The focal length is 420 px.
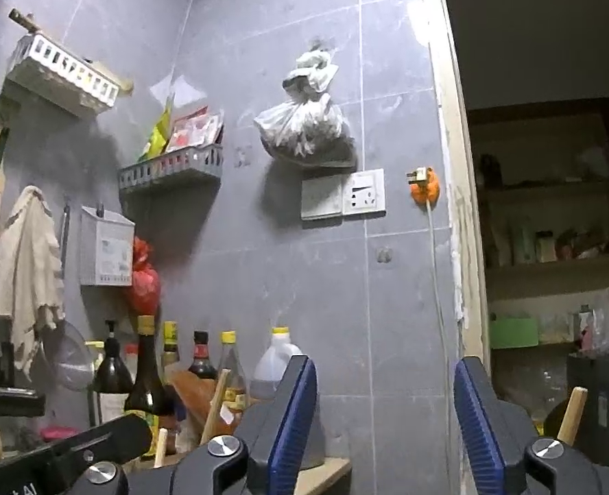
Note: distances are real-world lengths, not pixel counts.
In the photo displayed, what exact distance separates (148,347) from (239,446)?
2.334 ft

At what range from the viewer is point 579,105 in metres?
1.730

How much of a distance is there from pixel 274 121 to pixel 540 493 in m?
0.809

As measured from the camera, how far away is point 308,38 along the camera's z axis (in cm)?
94.9

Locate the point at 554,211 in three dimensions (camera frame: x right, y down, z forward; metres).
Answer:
(1.197, -0.183, 1.778)

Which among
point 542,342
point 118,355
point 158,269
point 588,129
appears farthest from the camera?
point 588,129

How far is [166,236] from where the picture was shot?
100.0 cm

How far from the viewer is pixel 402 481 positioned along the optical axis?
0.663 meters

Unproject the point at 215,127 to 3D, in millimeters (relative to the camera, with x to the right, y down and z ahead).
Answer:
(-217, -283, 962)

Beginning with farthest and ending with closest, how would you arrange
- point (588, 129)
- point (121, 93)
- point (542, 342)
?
point (588, 129) → point (542, 342) → point (121, 93)

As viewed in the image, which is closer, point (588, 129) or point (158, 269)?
point (158, 269)

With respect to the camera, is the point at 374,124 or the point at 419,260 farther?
the point at 374,124

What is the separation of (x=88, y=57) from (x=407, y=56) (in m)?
0.754

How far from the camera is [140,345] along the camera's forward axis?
0.723 metres

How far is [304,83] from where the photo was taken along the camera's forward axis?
81.1 centimetres

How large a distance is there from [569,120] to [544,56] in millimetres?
474

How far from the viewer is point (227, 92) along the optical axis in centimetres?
101.9

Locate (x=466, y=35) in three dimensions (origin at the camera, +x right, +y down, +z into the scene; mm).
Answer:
(621, -867, 1461)

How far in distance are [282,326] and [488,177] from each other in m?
1.546

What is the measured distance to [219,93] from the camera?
1.030 m

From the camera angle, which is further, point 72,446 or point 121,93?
point 121,93

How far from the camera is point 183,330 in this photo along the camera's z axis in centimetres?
92.6

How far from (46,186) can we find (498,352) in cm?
180.9
